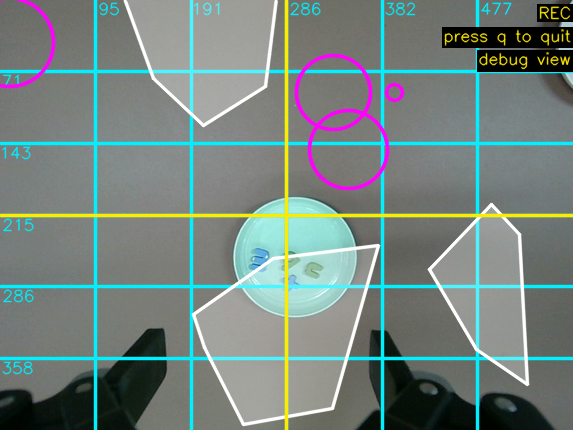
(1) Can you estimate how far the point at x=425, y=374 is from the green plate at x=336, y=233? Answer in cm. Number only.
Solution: 30.8
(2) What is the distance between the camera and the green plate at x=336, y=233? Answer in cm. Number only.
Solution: 57.9
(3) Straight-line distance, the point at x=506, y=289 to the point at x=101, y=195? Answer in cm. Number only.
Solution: 71.0
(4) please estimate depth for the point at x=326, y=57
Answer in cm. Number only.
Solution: 54.9
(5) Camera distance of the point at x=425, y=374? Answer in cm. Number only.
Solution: 61.8
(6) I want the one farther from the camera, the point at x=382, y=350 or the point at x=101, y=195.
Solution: point at x=101, y=195
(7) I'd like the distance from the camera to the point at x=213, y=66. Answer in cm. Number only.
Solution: 54.8
